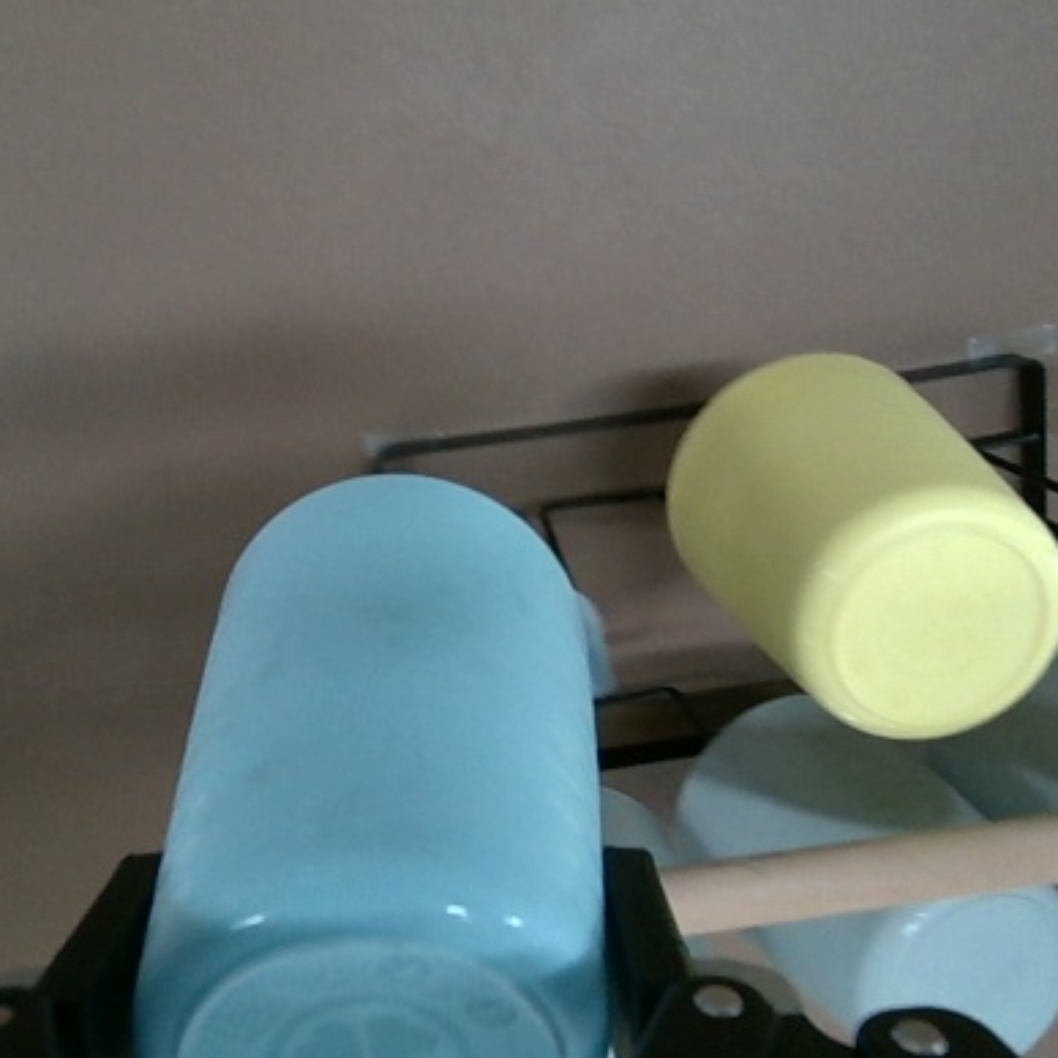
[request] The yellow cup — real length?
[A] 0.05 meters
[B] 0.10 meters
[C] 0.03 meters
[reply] B
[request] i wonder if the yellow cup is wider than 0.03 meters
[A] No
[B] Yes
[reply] B
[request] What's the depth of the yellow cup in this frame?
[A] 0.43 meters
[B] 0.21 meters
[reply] B
